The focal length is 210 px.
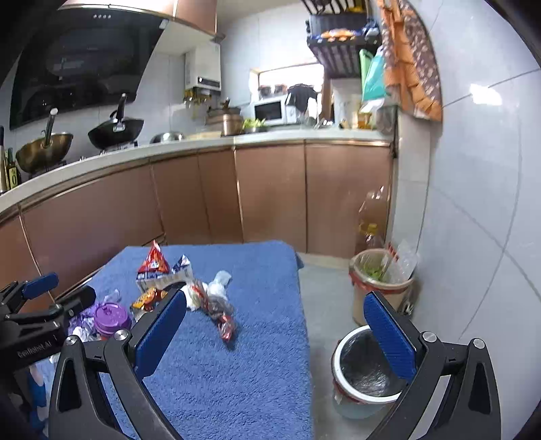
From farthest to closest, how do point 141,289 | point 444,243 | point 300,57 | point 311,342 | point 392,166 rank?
point 300,57 → point 392,166 → point 311,342 → point 444,243 → point 141,289

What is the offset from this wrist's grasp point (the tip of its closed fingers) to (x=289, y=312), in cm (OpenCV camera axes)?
(2.3, 10.6, 21.3)

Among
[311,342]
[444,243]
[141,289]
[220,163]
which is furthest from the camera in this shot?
[220,163]

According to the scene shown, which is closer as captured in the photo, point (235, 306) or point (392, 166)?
point (235, 306)

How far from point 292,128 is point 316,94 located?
354 mm

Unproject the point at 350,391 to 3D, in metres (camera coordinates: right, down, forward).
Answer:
(0.166, 0.355, 0.338)

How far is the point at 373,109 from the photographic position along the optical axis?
61.6cm

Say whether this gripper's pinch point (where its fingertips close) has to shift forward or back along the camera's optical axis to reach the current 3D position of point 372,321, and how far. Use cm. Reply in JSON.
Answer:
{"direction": "back", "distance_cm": 3.5}

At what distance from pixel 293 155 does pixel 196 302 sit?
3.059 ft

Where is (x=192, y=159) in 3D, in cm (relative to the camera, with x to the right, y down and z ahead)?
(-40.6, -34.4, 92.1)

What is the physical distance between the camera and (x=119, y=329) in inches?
10.24

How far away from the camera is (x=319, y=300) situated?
100.1cm

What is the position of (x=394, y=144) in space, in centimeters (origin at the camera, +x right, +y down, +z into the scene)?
(51.1, -37.0, 73.6)

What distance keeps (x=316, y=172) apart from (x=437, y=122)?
0.67 meters

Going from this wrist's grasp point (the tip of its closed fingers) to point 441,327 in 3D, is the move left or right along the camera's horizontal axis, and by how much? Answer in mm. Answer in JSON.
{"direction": "right", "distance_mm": 451}

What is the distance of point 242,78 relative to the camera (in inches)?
59.04

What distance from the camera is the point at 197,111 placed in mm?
1515

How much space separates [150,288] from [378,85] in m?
0.95

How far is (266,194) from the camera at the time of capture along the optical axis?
48.65 inches

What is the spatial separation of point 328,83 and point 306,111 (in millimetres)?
304

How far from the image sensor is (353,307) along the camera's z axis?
846 millimetres

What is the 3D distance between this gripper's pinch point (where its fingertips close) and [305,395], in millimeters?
187

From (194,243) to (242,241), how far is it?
45.9 cm

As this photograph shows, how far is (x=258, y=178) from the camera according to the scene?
3.988 feet

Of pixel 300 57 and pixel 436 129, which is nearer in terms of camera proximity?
pixel 436 129

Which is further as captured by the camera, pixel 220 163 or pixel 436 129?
pixel 220 163

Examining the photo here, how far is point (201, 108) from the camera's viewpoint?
154.1 cm
